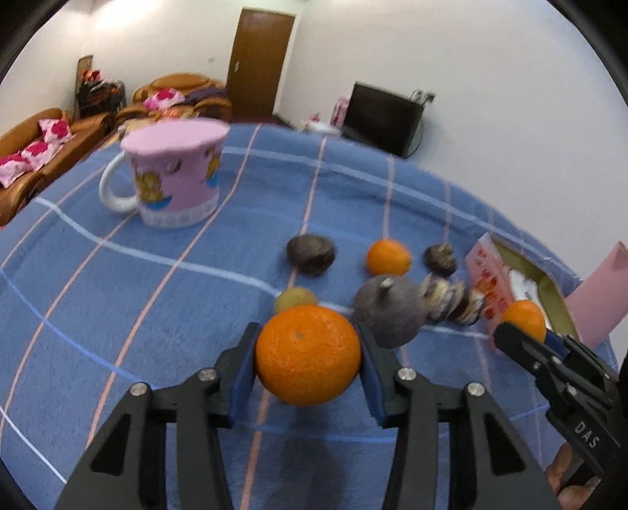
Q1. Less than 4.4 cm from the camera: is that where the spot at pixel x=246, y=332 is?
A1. No.

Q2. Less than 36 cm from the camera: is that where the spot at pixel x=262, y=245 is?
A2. Yes.

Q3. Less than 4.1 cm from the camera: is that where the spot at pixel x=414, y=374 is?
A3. No.

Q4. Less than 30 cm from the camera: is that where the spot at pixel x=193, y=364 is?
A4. Yes.

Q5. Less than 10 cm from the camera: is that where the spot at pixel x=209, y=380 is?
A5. Yes.

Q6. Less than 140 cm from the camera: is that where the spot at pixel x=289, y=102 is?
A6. No.

